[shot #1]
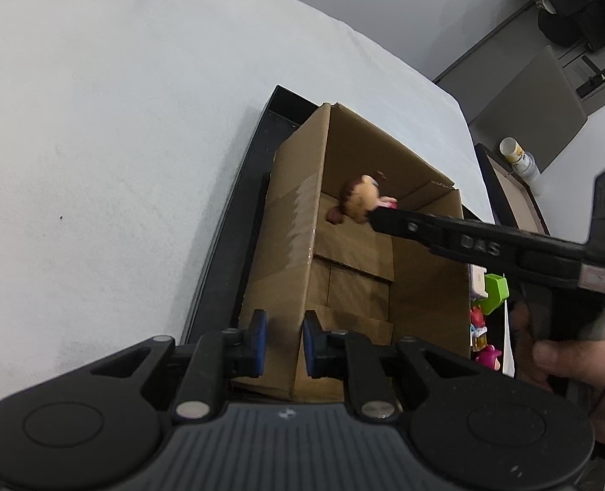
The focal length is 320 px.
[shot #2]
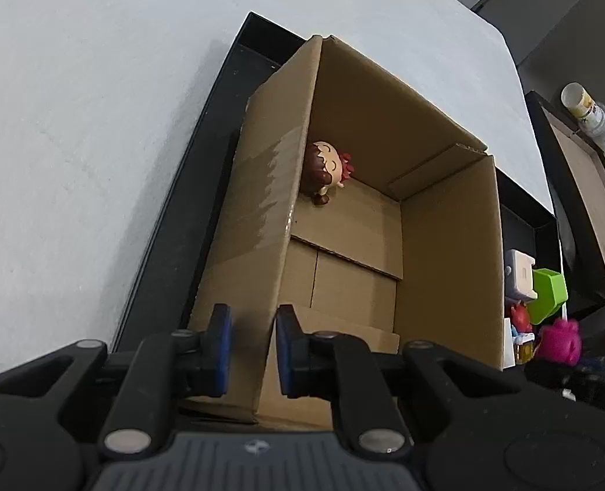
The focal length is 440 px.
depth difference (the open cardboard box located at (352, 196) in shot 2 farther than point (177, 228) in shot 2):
2.8 in
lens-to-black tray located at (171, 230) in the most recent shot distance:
9.7 in
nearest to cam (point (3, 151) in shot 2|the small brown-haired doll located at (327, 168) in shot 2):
point (3, 151) in shot 2
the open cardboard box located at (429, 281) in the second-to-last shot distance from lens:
10.2 in
